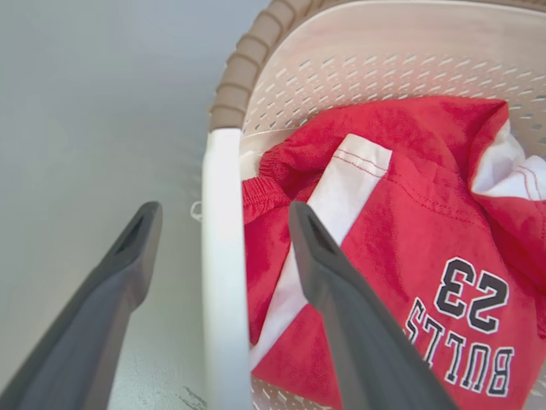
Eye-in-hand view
the surface at (403,178) depth value:
173 mm
distance camera to the surface at (273,231):
174 mm
the surface at (409,269) camera depth:
169 mm
nearest pick (the surface at (44,231), the surface at (392,67)):
the surface at (392,67)
estimated depth of the surface at (482,254):
175 mm
Euclidean distance the surface at (392,67) to the surface at (273,231):
100 mm
camera range to the surface at (435,248):
173 mm
